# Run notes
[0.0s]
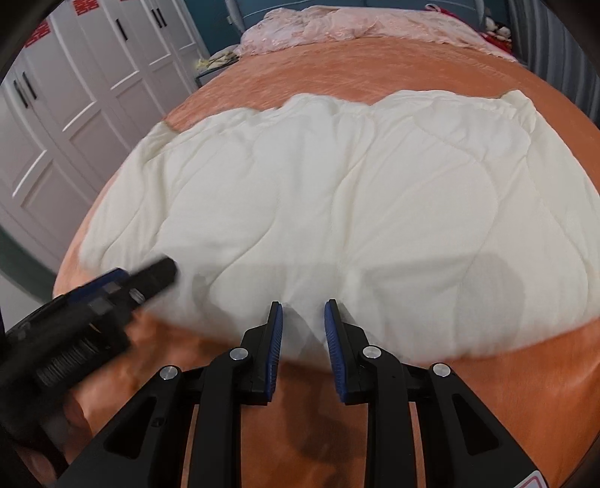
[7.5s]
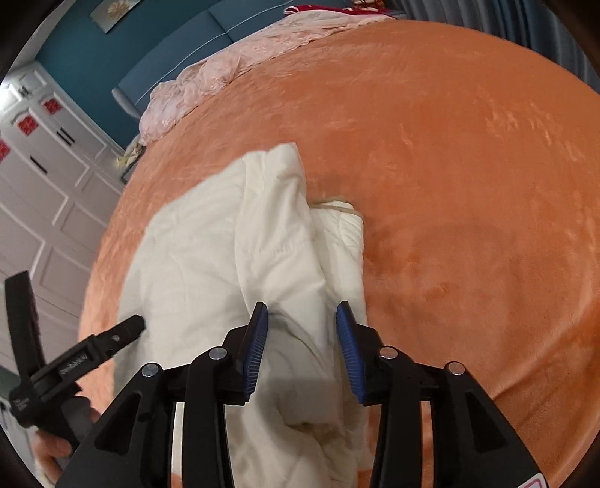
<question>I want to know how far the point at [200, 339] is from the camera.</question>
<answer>Approximately 13.2 centimeters.</answer>
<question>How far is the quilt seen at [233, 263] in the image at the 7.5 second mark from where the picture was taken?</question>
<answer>I'd say 15.1 centimeters.</answer>
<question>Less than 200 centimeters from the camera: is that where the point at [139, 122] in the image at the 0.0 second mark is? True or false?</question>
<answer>True.</answer>
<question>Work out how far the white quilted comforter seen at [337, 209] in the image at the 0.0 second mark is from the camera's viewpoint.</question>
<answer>Somewhere near 13.3 centimeters.</answer>
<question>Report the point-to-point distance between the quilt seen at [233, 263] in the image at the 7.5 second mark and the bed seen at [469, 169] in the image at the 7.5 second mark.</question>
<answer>They're about 22.6 centimeters apart.</answer>
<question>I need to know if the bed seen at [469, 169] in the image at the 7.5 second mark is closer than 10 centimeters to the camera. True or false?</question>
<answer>False.</answer>
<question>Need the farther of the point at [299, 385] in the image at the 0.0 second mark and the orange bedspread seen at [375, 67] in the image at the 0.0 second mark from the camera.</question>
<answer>The orange bedspread seen at [375, 67] in the image at the 0.0 second mark is deeper.</answer>
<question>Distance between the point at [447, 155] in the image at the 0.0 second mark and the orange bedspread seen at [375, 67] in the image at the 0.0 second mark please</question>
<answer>They're about 48.8 centimeters apart.</answer>
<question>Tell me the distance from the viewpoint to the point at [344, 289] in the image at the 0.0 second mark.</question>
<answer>It's roughly 11.4 centimeters from the lens.</answer>
